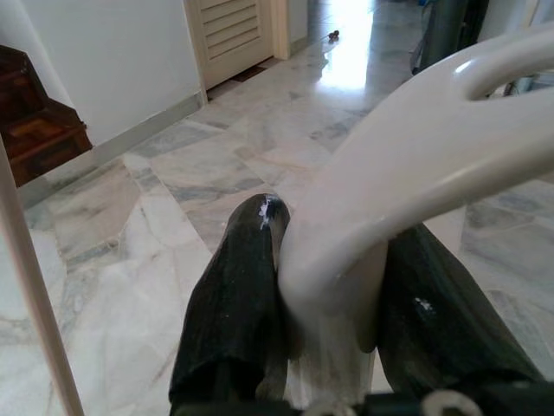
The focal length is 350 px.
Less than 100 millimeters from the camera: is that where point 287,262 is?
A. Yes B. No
A.
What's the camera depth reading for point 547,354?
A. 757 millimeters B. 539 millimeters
A.
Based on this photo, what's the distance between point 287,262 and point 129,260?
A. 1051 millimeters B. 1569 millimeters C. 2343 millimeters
A.
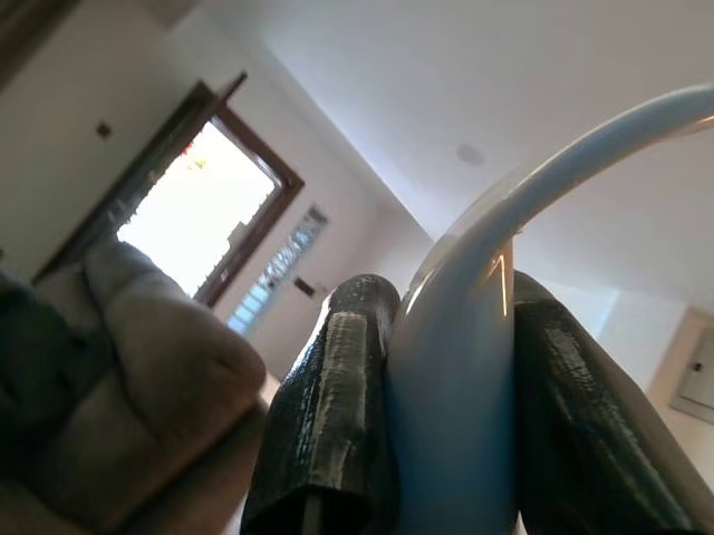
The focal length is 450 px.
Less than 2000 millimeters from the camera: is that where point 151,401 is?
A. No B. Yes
B.
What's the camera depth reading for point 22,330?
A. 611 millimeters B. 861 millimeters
B.
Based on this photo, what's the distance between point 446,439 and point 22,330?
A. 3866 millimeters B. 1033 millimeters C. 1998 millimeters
B.
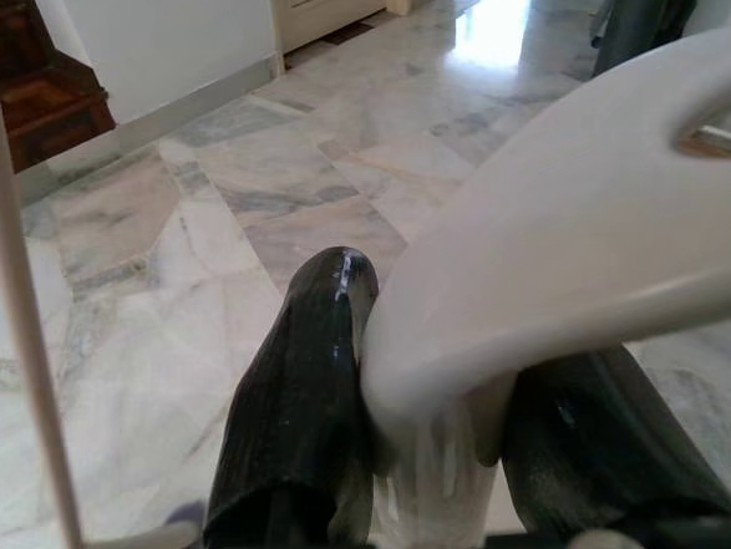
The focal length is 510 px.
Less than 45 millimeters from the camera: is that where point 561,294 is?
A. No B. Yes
A.
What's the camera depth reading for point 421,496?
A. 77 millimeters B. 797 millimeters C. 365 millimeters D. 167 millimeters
A.
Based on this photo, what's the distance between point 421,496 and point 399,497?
4 millimeters
